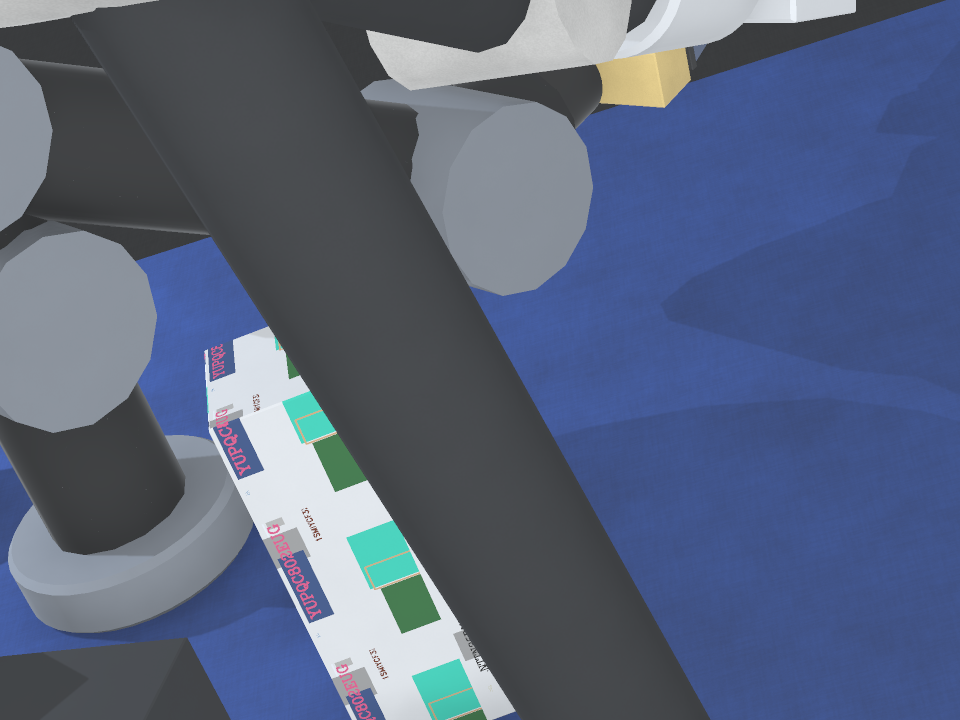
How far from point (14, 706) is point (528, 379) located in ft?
1.26

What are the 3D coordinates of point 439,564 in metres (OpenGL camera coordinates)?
(-0.012, -0.062, -0.711)

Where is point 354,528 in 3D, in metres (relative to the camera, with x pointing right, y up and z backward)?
(-0.056, -0.075, -1.043)

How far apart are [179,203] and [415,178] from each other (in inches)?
5.00

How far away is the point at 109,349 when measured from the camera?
48.01 inches

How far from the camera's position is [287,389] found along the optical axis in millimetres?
1014

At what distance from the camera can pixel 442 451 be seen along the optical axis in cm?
67.4

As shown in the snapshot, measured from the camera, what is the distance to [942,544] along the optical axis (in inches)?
43.28

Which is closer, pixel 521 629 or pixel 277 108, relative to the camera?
pixel 277 108

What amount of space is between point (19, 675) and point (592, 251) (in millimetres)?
489

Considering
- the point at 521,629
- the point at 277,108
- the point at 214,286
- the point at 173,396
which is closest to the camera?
the point at 277,108

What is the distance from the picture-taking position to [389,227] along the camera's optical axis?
63.3cm

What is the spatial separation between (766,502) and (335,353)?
559 mm

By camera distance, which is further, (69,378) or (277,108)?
(69,378)

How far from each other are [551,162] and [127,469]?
0.28m

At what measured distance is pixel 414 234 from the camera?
0.64 meters

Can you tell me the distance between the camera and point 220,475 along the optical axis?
1.30 metres

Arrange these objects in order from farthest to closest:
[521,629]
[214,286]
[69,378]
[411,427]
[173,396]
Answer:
[214,286]
[173,396]
[69,378]
[521,629]
[411,427]

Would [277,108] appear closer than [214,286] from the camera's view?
Yes

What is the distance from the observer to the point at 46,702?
1080 mm

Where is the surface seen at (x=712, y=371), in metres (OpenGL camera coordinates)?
(0.127, -0.006, -1.286)

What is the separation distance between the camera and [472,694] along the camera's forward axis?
1.10 meters

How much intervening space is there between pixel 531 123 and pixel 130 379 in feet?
0.83
